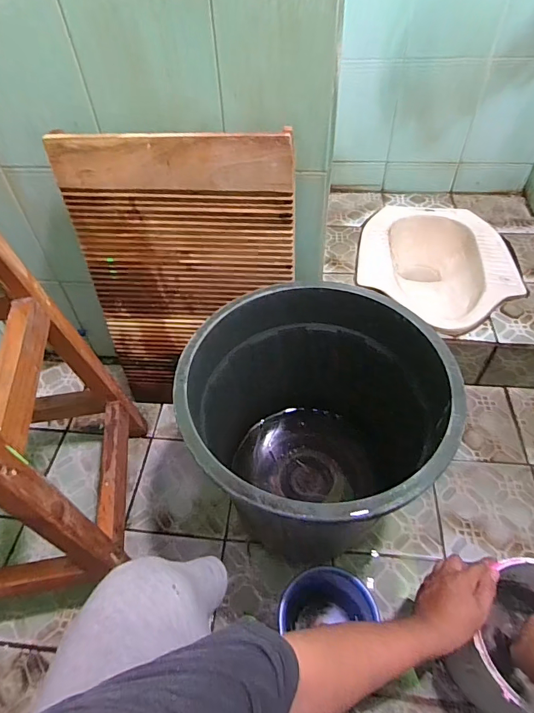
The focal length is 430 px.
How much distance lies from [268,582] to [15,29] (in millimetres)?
963

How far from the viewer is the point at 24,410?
0.501 metres

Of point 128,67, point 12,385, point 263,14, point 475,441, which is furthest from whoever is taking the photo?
point 475,441

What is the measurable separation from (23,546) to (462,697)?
2.724 feet

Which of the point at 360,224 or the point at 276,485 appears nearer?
the point at 276,485

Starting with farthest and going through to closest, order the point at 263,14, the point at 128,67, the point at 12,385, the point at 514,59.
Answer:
the point at 514,59
the point at 128,67
the point at 263,14
the point at 12,385

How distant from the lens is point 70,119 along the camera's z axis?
663 mm

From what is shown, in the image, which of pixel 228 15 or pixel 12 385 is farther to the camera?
pixel 228 15

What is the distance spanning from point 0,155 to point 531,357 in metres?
1.096

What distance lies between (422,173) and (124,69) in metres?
0.937

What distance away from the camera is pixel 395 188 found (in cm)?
129.0

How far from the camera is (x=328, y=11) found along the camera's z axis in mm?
532

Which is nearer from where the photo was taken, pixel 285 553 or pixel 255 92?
pixel 255 92

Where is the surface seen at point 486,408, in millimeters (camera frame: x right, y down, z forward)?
(501, 118, 971)

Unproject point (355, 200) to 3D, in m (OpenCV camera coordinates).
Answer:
(0.265, -0.469, 1.277)

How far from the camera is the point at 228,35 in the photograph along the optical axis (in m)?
0.560

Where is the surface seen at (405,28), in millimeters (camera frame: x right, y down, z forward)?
(335, -791, 1026)

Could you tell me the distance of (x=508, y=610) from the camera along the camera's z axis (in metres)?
0.729

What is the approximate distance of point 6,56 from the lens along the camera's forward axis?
61.2cm

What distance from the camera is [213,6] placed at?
538 mm

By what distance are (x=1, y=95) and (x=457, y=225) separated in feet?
3.455

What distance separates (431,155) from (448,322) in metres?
0.552

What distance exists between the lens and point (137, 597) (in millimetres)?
405
